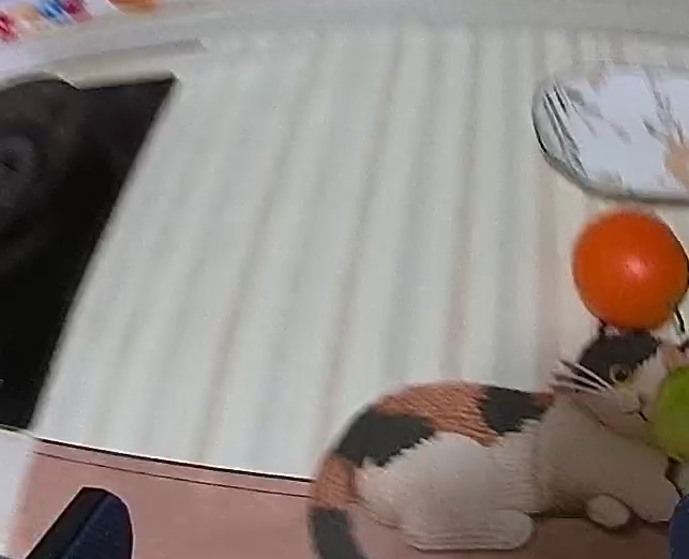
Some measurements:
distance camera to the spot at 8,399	18.3 inches
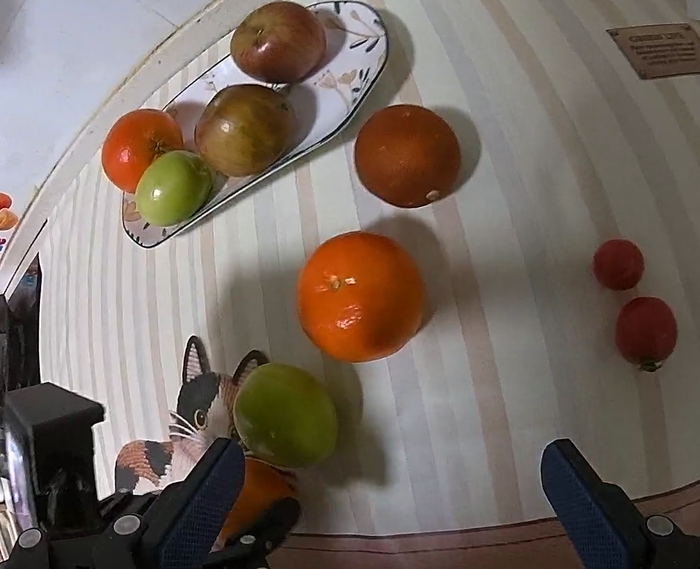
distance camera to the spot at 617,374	6.0 inches
